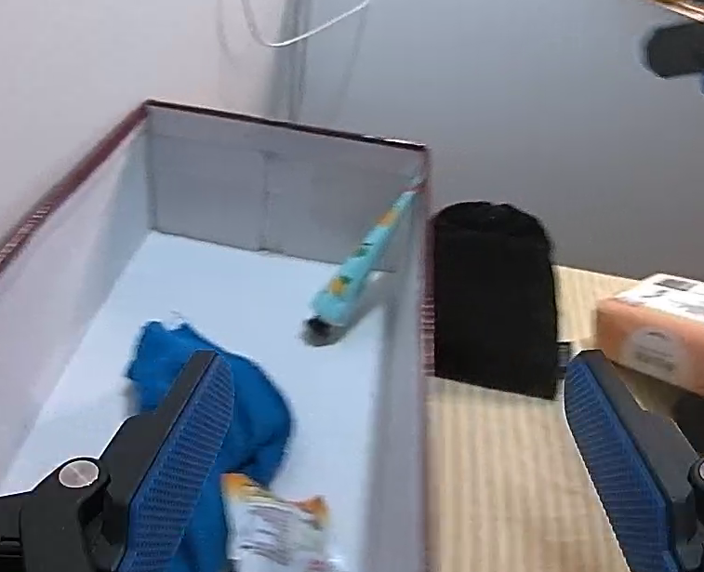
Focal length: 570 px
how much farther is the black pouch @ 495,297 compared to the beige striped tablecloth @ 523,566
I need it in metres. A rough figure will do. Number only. 0.12
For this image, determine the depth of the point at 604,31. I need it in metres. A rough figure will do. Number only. 0.63
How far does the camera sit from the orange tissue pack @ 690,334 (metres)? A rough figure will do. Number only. 0.29
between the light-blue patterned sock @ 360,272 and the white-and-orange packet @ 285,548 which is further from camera light-blue patterned sock
